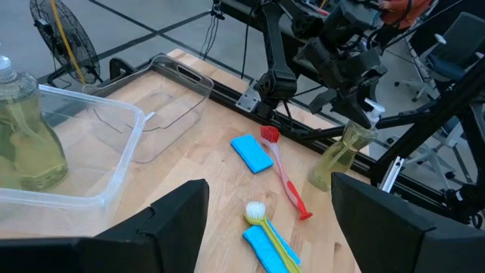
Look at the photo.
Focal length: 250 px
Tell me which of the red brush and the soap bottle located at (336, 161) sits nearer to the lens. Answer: The soap bottle.
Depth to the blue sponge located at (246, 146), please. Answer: 617 mm.
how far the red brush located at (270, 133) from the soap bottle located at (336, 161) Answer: 180 mm.
